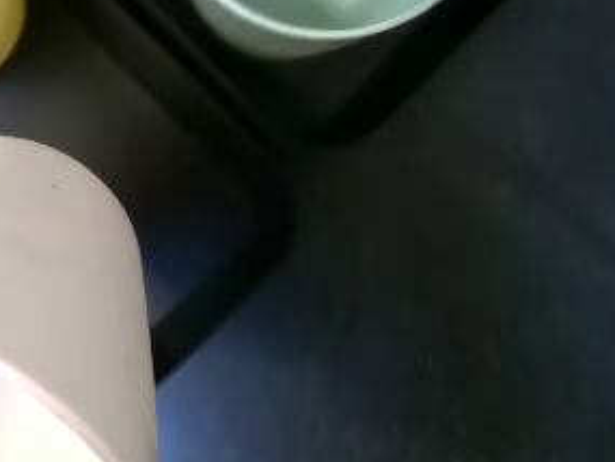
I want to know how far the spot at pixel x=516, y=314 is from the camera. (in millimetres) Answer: 253 millimeters
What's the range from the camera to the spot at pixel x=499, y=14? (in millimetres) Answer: 246 millimeters
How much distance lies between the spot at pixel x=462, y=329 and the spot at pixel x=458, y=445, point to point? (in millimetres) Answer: 40 millimeters
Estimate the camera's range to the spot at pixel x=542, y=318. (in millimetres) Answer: 254 millimeters
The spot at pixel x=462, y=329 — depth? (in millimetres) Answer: 250 millimeters
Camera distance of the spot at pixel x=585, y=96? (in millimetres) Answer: 252 millimeters
